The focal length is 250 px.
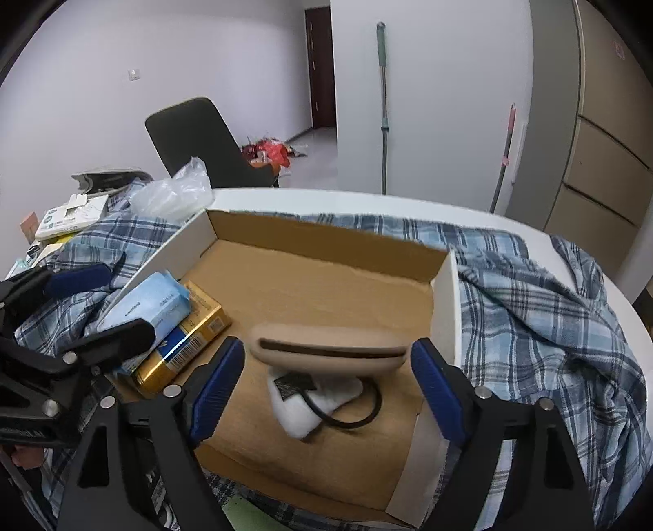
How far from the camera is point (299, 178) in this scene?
223.0cm

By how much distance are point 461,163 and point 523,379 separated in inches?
47.20

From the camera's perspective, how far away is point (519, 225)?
28.1 cm

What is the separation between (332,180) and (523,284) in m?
2.17

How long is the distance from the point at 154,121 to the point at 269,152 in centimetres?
155.8

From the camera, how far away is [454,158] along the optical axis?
1018 millimetres

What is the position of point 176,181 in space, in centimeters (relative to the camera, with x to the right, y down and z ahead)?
(-22.1, -13.6, 30.9)

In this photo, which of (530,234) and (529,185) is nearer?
(530,234)

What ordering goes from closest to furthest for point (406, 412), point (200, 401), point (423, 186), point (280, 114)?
point (200, 401), point (406, 412), point (423, 186), point (280, 114)

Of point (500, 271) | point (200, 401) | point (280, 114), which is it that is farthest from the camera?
point (280, 114)

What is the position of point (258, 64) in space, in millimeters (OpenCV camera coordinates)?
(-735, -2311, 1999)

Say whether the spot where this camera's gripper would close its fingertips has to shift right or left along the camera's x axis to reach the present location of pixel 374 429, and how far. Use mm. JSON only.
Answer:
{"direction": "right", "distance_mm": 28}

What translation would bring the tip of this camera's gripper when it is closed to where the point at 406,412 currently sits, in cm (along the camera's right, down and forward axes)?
(4.9, 5.0, 0.3)

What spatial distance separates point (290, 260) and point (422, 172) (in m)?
1.16

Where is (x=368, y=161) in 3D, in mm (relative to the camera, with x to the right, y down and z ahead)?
(224, -577, 1199)

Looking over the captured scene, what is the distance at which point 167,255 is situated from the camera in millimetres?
201

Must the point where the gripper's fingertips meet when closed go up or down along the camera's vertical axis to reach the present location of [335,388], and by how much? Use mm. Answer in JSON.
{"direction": "down", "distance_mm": 25}

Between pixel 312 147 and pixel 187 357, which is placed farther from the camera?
pixel 312 147

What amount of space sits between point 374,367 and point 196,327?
12.7 centimetres

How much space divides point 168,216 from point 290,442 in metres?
0.30

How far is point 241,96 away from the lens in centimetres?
198.5

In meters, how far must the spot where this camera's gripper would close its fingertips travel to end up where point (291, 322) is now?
0.06

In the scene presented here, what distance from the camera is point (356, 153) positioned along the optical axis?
119.2 centimetres

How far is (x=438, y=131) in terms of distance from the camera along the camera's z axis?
0.96 meters

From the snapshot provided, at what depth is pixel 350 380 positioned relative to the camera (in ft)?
0.43

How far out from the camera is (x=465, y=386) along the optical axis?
7.2 centimetres

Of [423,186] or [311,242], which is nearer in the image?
[311,242]
